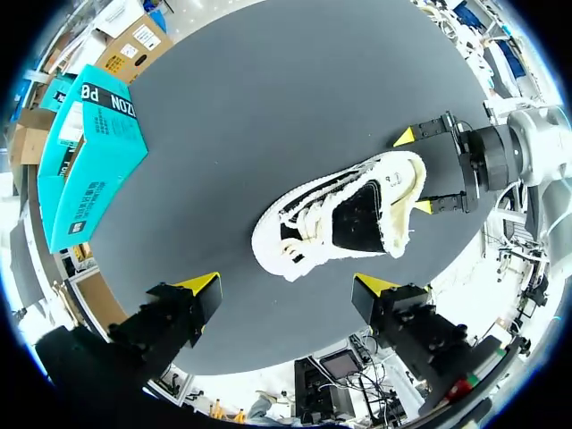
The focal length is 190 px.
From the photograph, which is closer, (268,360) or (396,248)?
(396,248)

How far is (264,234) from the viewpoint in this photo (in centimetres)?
24.1

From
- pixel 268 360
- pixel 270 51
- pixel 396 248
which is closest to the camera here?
pixel 396 248

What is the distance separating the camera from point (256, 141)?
255 millimetres

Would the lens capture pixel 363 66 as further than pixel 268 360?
No

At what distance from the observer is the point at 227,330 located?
0.294 meters

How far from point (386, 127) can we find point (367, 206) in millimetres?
184

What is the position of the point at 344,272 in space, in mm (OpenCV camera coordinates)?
(89, 97, 276)

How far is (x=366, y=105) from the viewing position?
0.245 metres

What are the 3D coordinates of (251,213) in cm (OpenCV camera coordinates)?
(-5.2, 0.4, 26.7)

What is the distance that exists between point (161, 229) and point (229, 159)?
171mm

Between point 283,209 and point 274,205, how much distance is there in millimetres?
28

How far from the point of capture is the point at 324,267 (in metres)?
0.275

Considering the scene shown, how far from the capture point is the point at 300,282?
0.915 feet

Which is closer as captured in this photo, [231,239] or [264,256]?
[264,256]

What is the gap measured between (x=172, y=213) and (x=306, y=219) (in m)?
0.221

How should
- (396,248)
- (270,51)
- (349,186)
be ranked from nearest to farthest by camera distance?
(396,248) < (349,186) < (270,51)

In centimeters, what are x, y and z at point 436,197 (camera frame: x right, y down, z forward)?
(21.2, -1.9, 20.8)

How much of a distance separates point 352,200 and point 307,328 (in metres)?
0.255

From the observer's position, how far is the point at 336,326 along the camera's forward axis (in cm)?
29.0

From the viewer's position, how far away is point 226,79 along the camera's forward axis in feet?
0.793

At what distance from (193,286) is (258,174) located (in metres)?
0.196

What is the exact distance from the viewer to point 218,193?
264 millimetres
